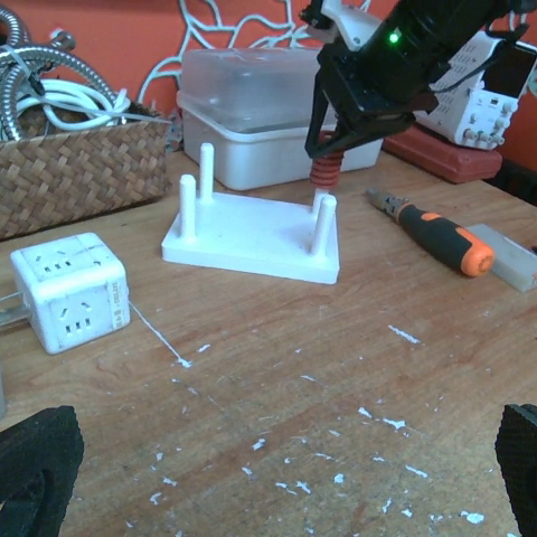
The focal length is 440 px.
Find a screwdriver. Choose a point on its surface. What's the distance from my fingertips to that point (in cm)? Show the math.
Where the fingertips would meet: pixel (288, 427), depth ≈ 9.5 cm
Screwdriver: pixel (445, 239), depth ≈ 43.5 cm
Forward = object depth - fingertip depth = 43.5 - 9.5 = 34.0 cm
Right of the fingertips ≈ 16.0 cm
Down from the fingertips ≈ -6.7 cm
Distance = √(forward² + right² + down²) = √(34.0² + 16.0² + (-6.7)²) = 38.2 cm
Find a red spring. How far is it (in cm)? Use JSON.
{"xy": [326, 167], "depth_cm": 42.4}
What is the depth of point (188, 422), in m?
0.26
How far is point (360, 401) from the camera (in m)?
0.29
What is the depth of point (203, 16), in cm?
57.2
